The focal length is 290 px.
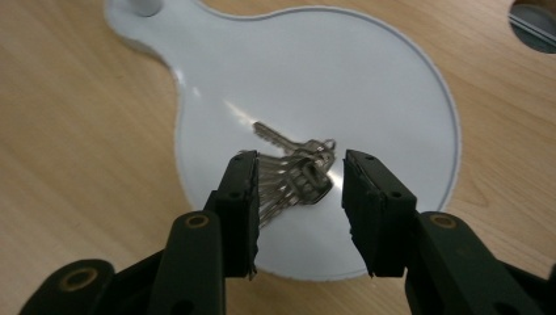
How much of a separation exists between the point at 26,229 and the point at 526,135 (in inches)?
12.61

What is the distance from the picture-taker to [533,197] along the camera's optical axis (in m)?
0.17

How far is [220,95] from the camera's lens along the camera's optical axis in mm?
180

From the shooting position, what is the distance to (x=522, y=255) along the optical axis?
0.16m

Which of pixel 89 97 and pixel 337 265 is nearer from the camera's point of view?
pixel 337 265

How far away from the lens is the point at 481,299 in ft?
0.15

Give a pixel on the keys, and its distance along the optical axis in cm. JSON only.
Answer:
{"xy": [295, 175], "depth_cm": 16.6}

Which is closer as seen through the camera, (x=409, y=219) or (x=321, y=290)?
(x=409, y=219)

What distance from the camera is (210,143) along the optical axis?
0.17m

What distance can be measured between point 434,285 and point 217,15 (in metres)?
0.20

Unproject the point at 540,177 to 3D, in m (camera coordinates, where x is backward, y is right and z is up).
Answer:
(-0.171, 0.159, -0.012)

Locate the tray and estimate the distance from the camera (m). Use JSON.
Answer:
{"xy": [386, 99], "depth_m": 0.175}

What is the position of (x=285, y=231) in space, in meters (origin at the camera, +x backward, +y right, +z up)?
(-0.161, 0.004, -0.042)

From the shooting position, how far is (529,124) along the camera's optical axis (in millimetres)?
177

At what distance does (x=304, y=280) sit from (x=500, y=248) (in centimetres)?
11.5

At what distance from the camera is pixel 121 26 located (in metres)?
0.19

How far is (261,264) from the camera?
15.6cm

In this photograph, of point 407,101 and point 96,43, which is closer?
point 407,101

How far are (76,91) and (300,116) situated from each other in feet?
0.52
